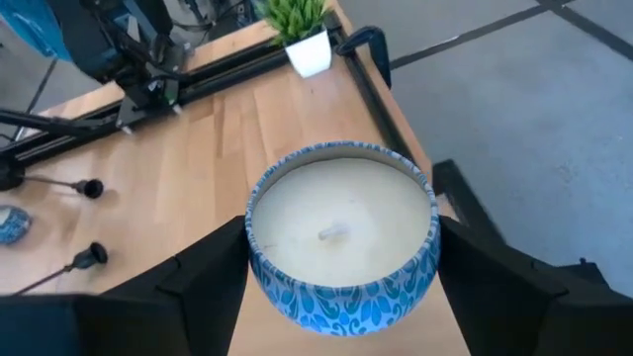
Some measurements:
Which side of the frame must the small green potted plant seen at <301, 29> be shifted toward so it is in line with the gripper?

right

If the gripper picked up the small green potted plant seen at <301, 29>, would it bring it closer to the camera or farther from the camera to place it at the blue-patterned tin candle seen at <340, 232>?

closer

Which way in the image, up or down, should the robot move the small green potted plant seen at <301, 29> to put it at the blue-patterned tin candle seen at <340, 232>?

down

